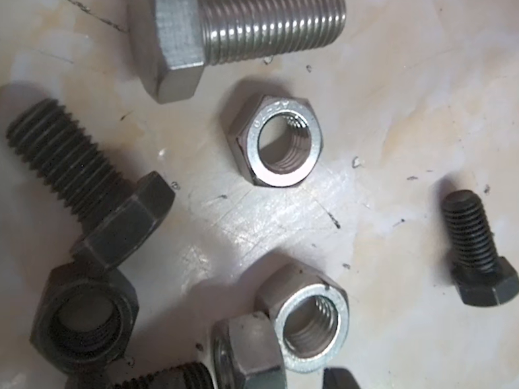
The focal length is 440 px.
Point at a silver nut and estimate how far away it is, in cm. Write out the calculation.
Pixel: (275, 164)
Edge pixels: (228, 141), (322, 141)
Size in pixels = 322 - 228 = 94 px
True size ~ 2.4 cm
Depth = focal length * true size / size in pixels = 440 * 2.4 / 94 = 11.2 cm
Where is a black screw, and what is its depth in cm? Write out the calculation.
Pixel: (121, 211)
Edge pixels: (18, 117), (143, 242)
Size in pixels = sqrt((143 - 18)**2 + (242 - 117)**2) = 177 px
True size ~ 3.3 cm
Depth = focal length * true size / size in pixels = 440 * 3.3 / 177 = 8.2 cm
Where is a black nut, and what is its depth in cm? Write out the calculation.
Pixel: (86, 316)
Edge pixels: (38, 308), (132, 333)
Size in pixels = sqrt((132 - 38)**2 + (333 - 308)**2) = 97 px
True size ~ 2.0 cm
Depth = focal length * true size / size in pixels = 440 * 2.0 / 97 = 9.1 cm
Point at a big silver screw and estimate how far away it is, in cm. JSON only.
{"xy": [191, 29], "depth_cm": 8.3}
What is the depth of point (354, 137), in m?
0.128
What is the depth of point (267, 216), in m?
0.121
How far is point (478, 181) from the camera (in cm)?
14.9
